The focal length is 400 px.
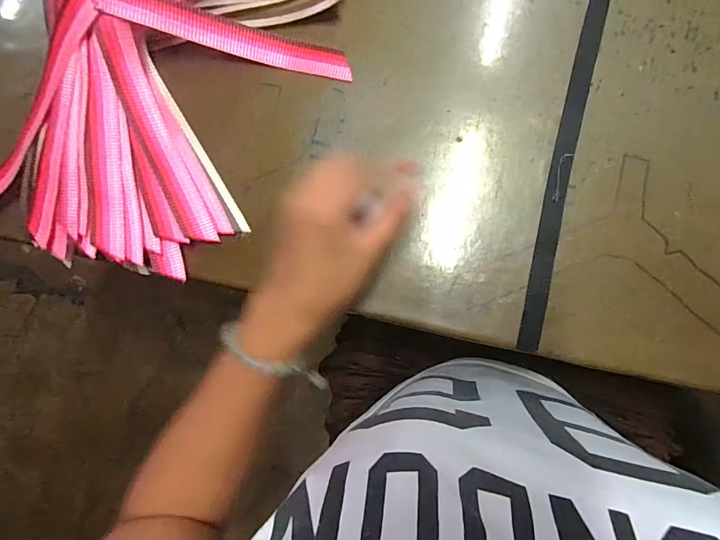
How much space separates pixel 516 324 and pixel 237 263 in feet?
0.775

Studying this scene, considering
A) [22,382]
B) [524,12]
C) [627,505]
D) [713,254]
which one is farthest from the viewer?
[22,382]

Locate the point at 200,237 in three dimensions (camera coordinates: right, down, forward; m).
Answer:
(-0.131, -0.028, 0.345)

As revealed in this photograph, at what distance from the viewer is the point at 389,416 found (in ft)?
0.726

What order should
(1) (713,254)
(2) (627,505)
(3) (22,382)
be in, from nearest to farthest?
(2) (627,505)
(1) (713,254)
(3) (22,382)

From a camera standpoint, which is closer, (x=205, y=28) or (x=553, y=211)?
(x=553, y=211)

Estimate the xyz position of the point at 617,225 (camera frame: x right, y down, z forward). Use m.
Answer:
(0.202, -0.035, 0.294)

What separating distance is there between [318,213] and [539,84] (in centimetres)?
21.8

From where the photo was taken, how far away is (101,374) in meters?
0.541

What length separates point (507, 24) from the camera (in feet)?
1.034

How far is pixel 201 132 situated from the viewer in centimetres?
35.9

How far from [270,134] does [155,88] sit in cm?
10.5

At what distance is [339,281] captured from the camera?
260mm

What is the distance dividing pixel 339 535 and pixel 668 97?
372mm

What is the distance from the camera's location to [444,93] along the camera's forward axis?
1.056 feet

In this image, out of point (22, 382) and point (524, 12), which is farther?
point (22, 382)

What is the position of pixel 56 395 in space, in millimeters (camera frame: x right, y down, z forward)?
(-337, 140, 484)

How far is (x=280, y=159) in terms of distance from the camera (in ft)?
1.123

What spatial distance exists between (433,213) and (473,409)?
15.2 centimetres

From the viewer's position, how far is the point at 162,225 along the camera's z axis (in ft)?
1.123

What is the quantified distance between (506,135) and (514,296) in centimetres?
13.0

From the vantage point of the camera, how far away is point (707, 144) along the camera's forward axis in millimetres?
285

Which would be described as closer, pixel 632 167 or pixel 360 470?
pixel 360 470
